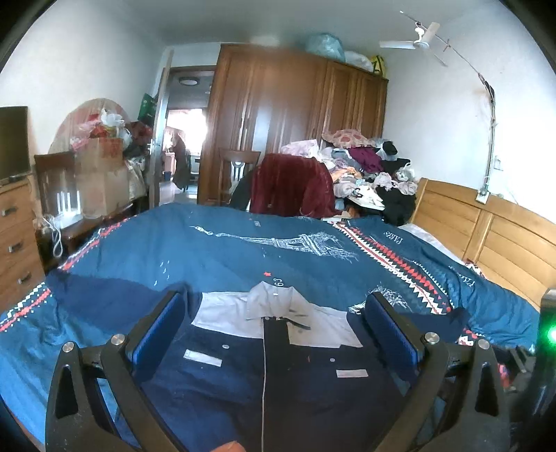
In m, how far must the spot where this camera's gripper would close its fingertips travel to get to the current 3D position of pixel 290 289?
0.53

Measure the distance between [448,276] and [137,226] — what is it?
1.35m

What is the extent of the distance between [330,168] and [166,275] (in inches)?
61.84

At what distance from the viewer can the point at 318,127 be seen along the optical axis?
1.97 m

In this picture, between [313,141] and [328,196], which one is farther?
[313,141]

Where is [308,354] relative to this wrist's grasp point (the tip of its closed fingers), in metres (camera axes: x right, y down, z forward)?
(0.072, 0.237, 0.286)

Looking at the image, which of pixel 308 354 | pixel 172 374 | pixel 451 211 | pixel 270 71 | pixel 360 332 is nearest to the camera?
pixel 172 374

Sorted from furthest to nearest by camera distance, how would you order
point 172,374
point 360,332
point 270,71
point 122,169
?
point 270,71, point 122,169, point 360,332, point 172,374

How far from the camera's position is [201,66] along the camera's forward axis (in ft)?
6.41

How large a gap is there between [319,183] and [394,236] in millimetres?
710

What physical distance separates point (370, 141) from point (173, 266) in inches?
77.08

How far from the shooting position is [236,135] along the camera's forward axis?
1.96m

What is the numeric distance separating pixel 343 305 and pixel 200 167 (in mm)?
1933

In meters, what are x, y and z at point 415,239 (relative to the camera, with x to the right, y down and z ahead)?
(0.819, 0.038, 1.068)

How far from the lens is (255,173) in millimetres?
1681

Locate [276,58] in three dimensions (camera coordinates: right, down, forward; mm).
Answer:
(-4, -1816, 1680)

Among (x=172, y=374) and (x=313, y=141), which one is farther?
(x=313, y=141)

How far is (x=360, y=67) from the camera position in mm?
1687

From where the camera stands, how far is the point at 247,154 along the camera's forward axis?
6.532 ft

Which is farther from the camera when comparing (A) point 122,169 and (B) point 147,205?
(B) point 147,205

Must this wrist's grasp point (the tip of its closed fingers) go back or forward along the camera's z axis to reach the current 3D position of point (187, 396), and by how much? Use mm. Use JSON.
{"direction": "forward", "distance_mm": 132}

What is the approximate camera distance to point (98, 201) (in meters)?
1.16

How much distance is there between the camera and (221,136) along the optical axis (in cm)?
193.5

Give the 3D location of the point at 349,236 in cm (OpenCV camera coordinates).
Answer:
(43.1, 2.2, 121.3)

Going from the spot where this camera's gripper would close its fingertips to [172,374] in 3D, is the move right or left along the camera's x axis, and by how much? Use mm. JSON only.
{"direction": "left", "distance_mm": 192}

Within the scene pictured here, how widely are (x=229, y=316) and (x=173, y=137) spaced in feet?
16.17

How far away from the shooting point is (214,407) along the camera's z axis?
0.26m
